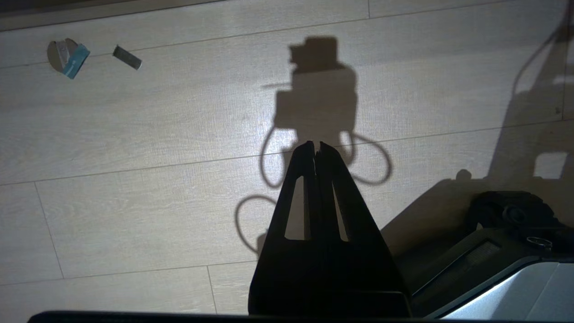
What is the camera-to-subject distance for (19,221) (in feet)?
1.82

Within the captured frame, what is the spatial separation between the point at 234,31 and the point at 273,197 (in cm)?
28.3

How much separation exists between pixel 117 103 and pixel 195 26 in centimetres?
18.7

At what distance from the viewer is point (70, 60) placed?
1.602ft

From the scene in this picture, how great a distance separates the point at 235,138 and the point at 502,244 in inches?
15.52

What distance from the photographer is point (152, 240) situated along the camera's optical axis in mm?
546

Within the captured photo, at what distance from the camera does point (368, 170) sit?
0.51m

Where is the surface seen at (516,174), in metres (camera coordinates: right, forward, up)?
(0.395, 0.503, -0.022)

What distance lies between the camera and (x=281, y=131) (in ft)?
1.65

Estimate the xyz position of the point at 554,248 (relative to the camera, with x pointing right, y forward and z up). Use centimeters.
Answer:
(27.0, 29.5, -8.8)

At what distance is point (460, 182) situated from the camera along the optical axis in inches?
20.08

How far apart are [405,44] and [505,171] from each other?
27.7 cm

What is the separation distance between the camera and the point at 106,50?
0.48 meters

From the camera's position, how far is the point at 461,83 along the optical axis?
0.48m

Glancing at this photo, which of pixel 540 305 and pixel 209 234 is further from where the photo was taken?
pixel 209 234

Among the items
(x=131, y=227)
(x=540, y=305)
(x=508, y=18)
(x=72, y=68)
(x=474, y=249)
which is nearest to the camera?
(x=540, y=305)

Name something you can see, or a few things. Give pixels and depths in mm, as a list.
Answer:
- pale floor (134, 179): 526 mm

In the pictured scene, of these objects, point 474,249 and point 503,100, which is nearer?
point 474,249
